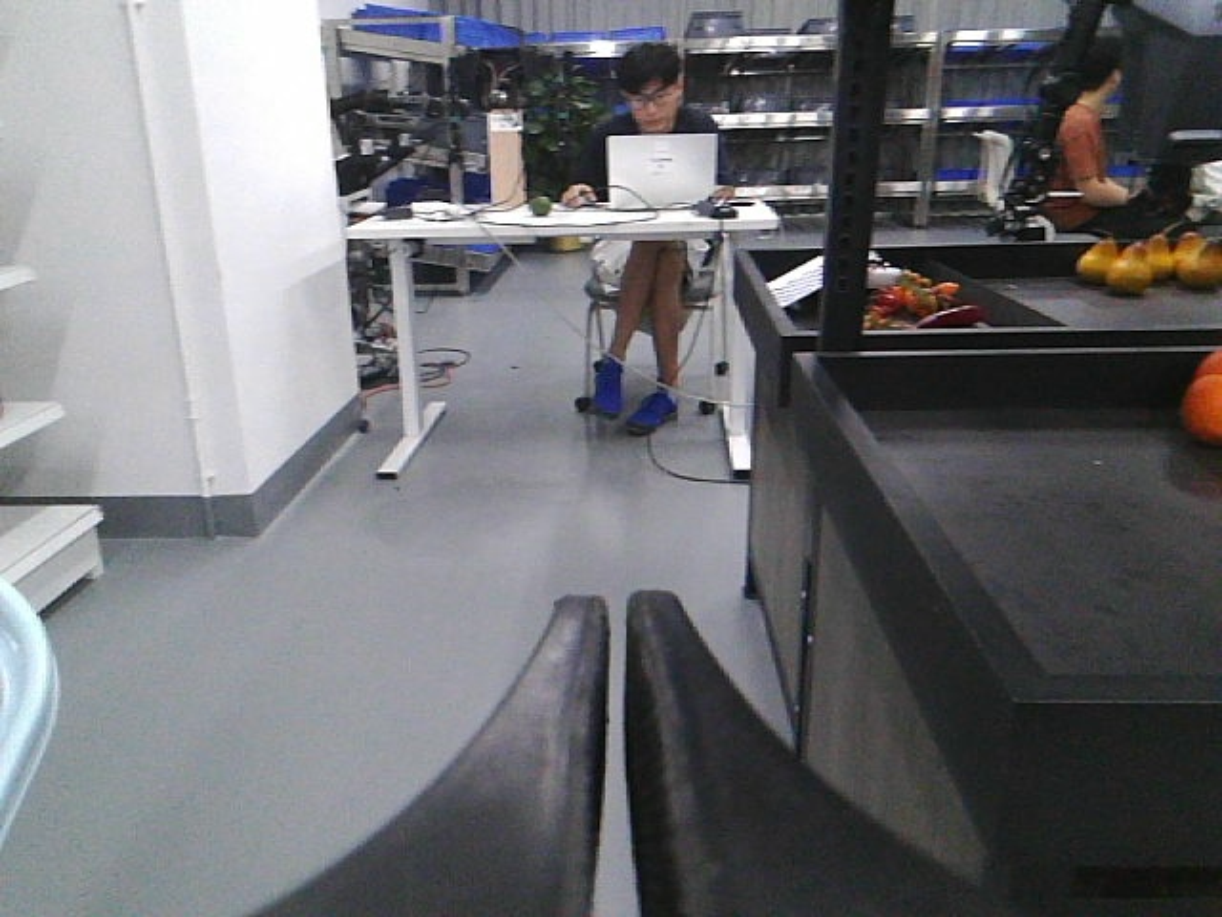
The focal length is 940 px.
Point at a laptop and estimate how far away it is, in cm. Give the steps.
Location: (663, 170)
Edges: (608, 171), (716, 171)
Size in pixels = 716 - 608 = 108 px
Real size ≈ 32.6 cm
Distance from the camera = focal length · real size / size in pixels = 940 · 32.6 / 108 = 283.7 cm
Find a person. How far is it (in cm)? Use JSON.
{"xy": [650, 115], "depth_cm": 319.8}
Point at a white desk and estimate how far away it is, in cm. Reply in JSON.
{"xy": [556, 218], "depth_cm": 273.5}
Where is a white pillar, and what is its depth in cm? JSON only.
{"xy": [231, 251], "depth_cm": 239.3}
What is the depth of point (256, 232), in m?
2.533
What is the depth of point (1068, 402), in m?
1.153
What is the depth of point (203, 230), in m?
2.288
